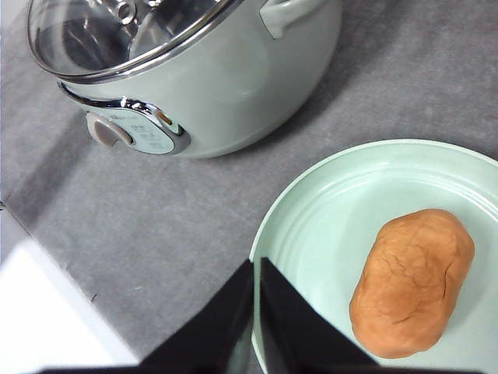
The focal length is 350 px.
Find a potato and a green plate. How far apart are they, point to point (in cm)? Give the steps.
Potato: pixel (417, 265), depth ≈ 18.7 cm
Green plate: pixel (317, 233), depth ≈ 27.0 cm
Difference across the image ≈ 3.9 cm
Depth difference = 27.0 − 18.7 = 8.3 cm
Distance = √(difference across the image² + depth difference²) = √(3.9² + 8.3²) = 9.2 cm
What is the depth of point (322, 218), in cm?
27.1
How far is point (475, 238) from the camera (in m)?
0.23
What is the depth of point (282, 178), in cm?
30.6
